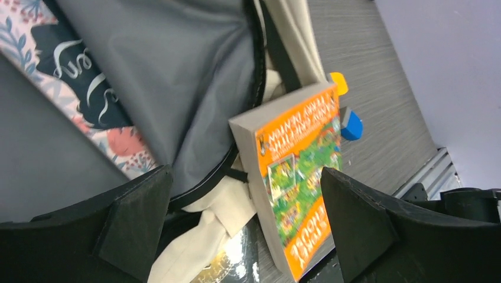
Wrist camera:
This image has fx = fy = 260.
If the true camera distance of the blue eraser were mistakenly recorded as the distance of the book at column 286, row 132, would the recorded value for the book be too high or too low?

too high

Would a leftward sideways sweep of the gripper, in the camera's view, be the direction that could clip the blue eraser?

no

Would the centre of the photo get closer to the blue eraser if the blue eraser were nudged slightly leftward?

yes

